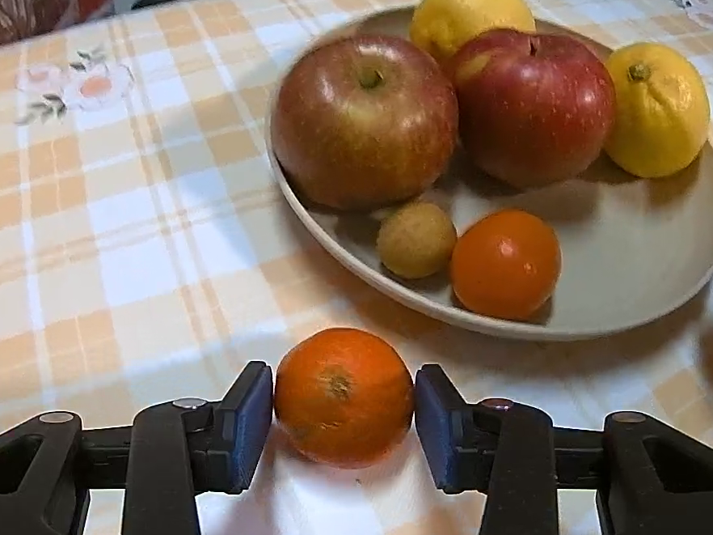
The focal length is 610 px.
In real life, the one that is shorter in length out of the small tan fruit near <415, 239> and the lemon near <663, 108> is the small tan fruit.
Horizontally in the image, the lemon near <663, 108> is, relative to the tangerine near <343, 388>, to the right.
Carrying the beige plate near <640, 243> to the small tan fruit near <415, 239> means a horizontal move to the left in the frame.
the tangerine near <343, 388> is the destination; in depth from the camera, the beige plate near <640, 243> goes closer
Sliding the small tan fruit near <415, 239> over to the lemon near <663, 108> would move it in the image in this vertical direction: up.
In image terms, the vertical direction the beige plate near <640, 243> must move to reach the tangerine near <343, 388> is down.
